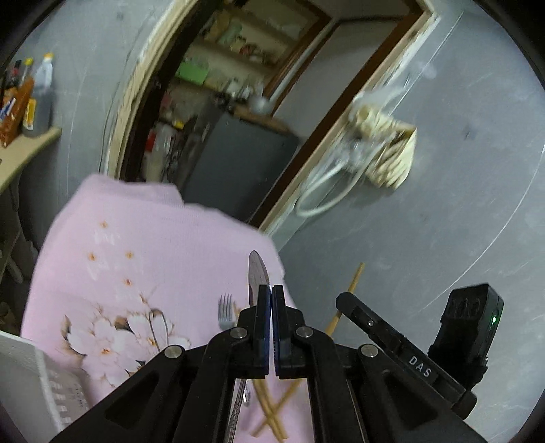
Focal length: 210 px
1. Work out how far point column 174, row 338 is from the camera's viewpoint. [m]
Seen from the camera, point column 174, row 338 lies at a depth of 0.246 meters.
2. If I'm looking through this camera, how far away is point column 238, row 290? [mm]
The camera sees point column 238, row 290 at a depth of 376 millimeters.
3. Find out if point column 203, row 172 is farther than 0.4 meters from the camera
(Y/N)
Y
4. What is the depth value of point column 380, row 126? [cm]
The range from the camera to point column 380, row 126 is 55.7 centimeters.
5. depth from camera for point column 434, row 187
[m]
Point column 434, row 187 has a depth from the camera of 0.495 meters.
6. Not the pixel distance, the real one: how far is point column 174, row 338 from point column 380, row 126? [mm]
From point column 174, row 338 to point column 380, row 126 it is 778 millimeters.
